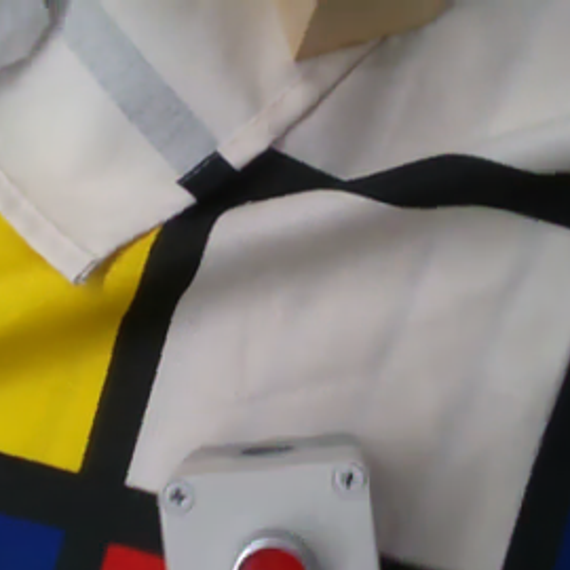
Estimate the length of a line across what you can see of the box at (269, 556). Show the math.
Actual span ≈ 7.2 cm
Opposite edges: (168, 566), (373, 546)
Apparent span = √((373 - 168)² + (566 - 546)²) = 206 px
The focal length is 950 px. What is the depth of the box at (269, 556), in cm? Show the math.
Depth = focal length × actual span / apparent span = 950 × 7.2 / 206 = 33.2 cm
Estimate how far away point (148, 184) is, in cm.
38.7
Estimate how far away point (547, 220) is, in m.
0.399
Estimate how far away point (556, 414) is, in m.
0.406
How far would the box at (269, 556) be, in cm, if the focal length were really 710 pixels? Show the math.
Depth = focal length × actual span / apparent span = 710 × 7.2 / 206 = 24.8 cm
